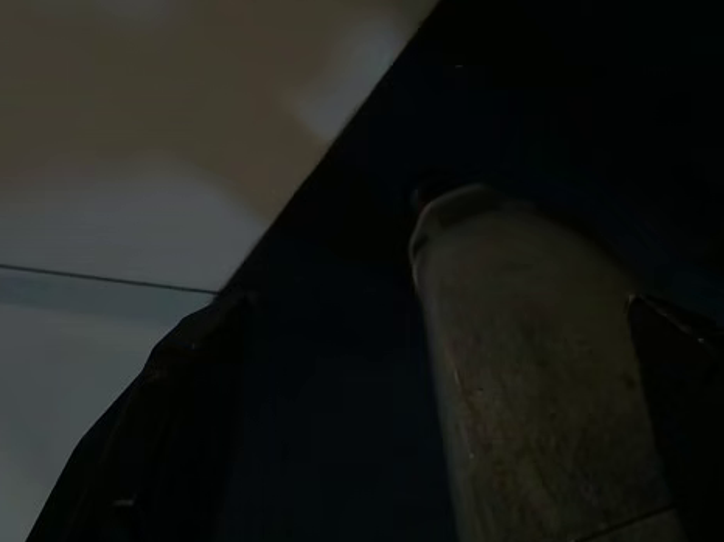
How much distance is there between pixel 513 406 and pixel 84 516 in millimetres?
80

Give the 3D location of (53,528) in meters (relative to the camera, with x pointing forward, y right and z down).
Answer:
(0.067, -0.031, 0.026)

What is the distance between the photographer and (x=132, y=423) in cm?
7.7

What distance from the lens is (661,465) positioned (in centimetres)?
10.0

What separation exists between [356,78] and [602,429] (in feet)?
1.72

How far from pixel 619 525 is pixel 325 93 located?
542mm

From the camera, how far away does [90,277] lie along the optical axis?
639 mm

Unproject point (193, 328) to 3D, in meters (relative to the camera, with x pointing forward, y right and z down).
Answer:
(0.095, -0.025, 0.009)

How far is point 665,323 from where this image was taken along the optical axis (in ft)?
0.32

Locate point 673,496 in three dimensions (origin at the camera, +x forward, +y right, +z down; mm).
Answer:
(95, 48, 35)

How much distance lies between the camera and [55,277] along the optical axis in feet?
2.10

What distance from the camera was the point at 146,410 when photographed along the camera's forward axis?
79 mm

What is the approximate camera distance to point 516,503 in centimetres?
10.9

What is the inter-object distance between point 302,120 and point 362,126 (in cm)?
6.2

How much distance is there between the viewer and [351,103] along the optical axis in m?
0.59

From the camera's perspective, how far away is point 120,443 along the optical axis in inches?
2.94

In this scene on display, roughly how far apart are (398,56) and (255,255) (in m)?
0.24
